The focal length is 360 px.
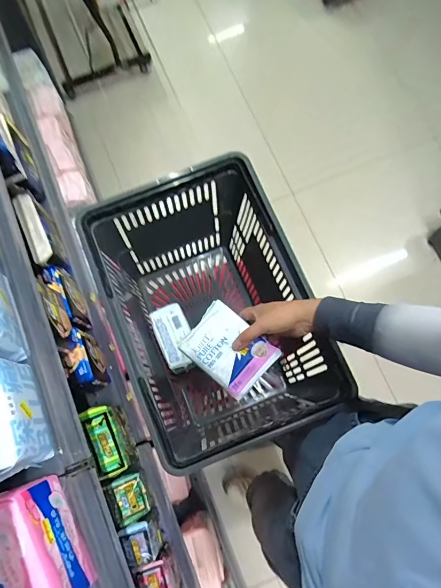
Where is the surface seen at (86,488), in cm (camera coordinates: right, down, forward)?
(-15.6, 22.7, 38.2)

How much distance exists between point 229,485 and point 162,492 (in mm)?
465

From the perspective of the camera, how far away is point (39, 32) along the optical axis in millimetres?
1611

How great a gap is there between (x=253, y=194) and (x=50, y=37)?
4.667 ft

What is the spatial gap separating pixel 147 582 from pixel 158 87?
5.373 ft

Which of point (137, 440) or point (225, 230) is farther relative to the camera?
point (225, 230)

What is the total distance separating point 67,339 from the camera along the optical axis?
1.978 feet

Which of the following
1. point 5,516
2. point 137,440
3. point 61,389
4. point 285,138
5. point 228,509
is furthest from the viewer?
point 285,138

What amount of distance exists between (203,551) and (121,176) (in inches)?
52.51

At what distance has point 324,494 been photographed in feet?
1.206

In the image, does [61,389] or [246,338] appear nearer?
[61,389]

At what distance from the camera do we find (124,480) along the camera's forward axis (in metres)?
0.569

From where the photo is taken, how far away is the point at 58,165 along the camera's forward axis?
1.016m

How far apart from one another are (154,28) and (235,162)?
3.852 feet

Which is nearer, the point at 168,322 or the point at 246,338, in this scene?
the point at 246,338

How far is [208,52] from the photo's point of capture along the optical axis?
5.513 ft

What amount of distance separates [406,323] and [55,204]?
776mm

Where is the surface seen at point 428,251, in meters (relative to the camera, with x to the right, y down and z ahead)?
(0.716, -0.134, 1.311)

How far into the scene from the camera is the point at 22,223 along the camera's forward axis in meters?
0.733

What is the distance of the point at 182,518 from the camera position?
3.009 ft

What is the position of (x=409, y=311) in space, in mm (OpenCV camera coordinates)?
(215, 23, 424)

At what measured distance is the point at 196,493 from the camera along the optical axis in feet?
3.114

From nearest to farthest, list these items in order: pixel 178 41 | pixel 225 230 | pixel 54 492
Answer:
pixel 54 492, pixel 225 230, pixel 178 41
